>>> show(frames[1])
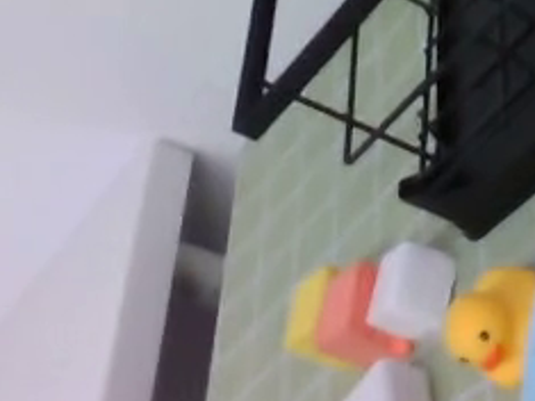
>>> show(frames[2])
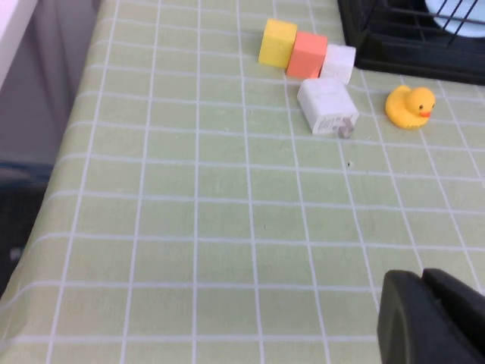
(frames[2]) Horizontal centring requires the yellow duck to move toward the left.
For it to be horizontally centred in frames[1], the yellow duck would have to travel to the left.
